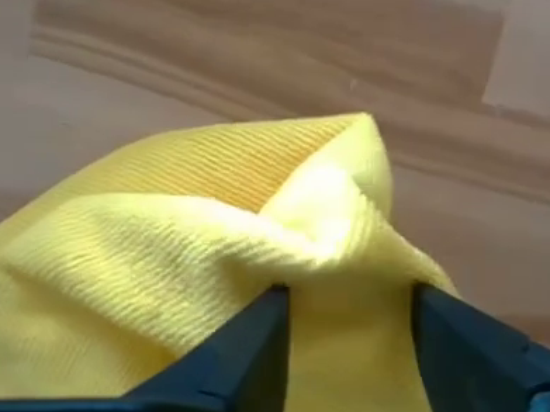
The yellow towel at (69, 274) lies roughly 3.1 inches from the fingertips.
